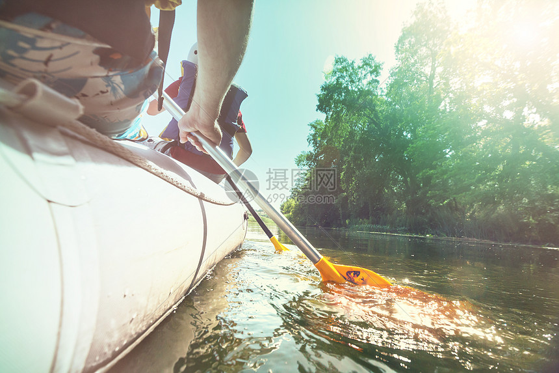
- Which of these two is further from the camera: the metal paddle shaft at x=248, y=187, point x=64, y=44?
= metal paddle shaft at x=248, y=187
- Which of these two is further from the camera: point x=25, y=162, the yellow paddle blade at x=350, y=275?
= yellow paddle blade at x=350, y=275
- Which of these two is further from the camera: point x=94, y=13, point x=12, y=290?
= point x=94, y=13
